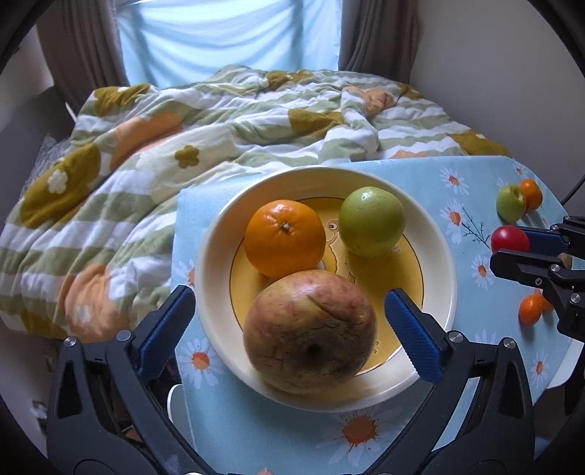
Prompt: How far from the camera would you say point (287, 141) is? (in inches)
Response: 23.6 inches

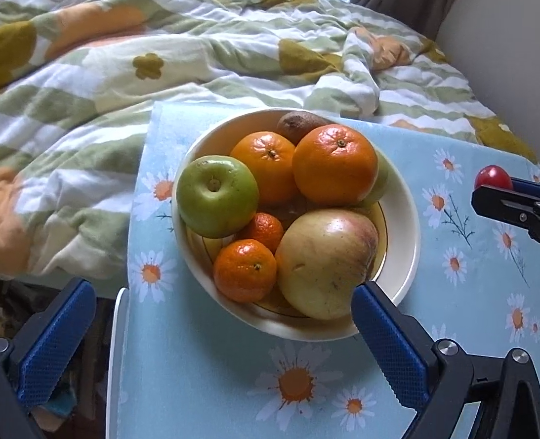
Prompt: How far from the camera would you say point (481, 121) is? (in inches)
Response: 26.8 inches

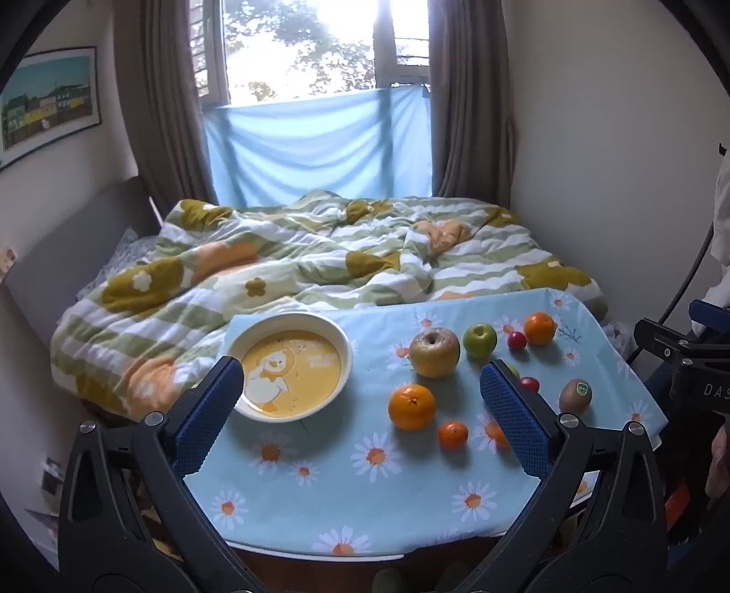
Prompt: How far from the camera would you say point (224, 214) is? (in inches)
Response: 40.4 inches

